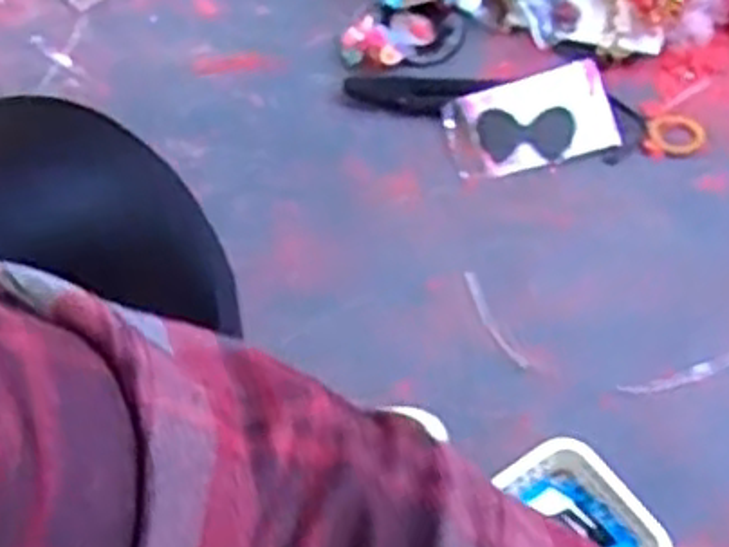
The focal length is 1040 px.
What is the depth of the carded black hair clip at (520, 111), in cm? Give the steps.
Edge pixels: (449, 150), (608, 100)
Physical size ≈ 15.4 cm
Size in the image = sqrt((608 - 449)^2 + (150 - 100)^2) = 167 px
Distance from the camera = focal length * physical size / size in the image = 1040 * 15.4 / 167 = 95.9 cm
